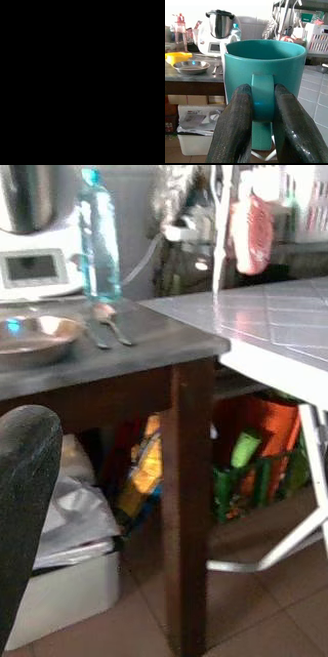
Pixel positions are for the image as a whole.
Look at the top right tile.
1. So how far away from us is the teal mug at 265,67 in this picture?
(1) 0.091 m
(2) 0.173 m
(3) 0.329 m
1
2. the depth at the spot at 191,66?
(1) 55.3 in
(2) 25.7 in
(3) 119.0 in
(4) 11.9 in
2
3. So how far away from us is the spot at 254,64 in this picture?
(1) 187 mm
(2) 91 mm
2
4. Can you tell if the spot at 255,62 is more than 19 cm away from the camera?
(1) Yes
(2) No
2
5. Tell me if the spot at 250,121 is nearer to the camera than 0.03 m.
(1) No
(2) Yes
1
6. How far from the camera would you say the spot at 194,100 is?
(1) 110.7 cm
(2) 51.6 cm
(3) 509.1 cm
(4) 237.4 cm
1
